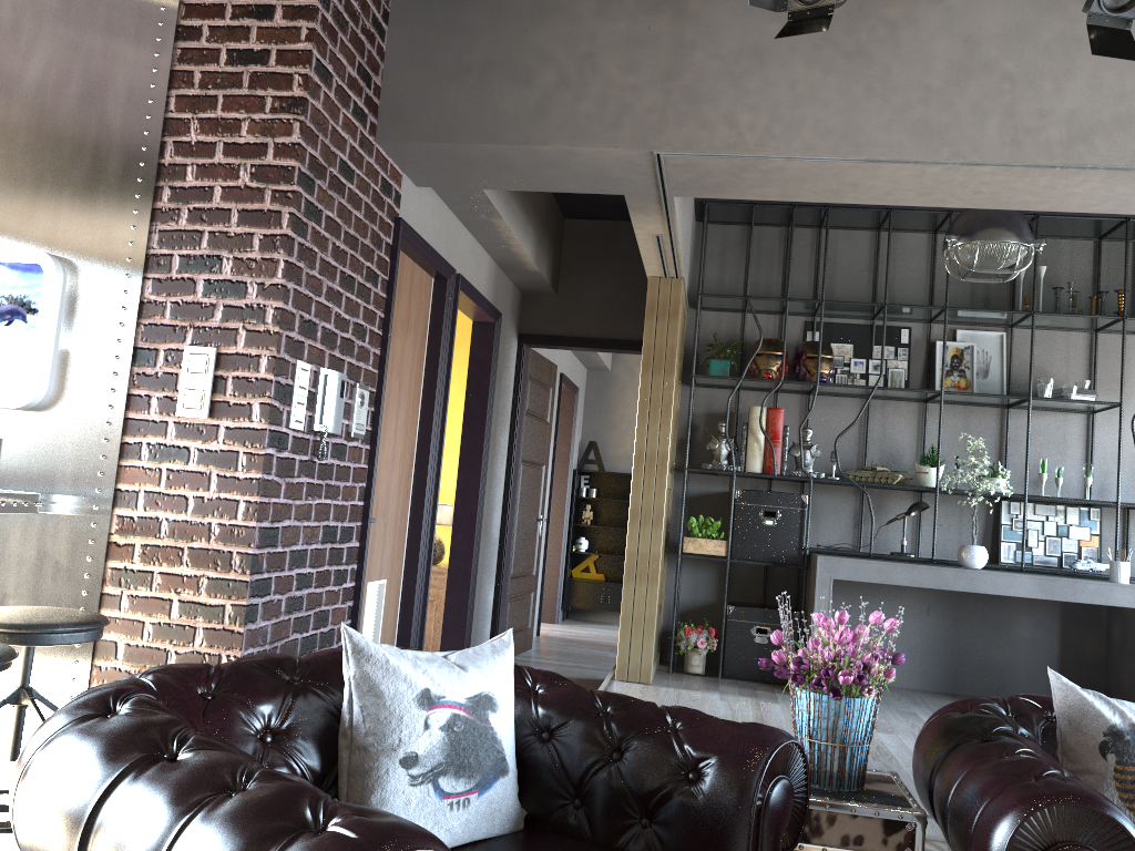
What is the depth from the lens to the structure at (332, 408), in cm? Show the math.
Opposite edges: (334, 370), (323, 460)
Actual size across the view ≈ 37.1 cm
Size in the image = √((334 - 323)² + (460 - 370)²) = 91 px
Focal length ≈ 980 px
Distance from the camera = focal length × actual size / size in the image = 980 × 37.1 / 91 = 399.5 cm
